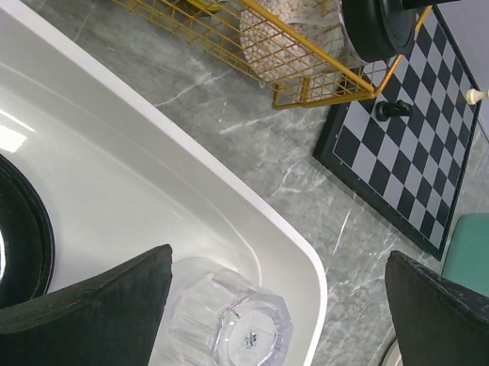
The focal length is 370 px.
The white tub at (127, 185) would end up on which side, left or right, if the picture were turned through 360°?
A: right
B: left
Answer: B
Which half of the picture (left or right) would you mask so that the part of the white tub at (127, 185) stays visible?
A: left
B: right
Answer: B
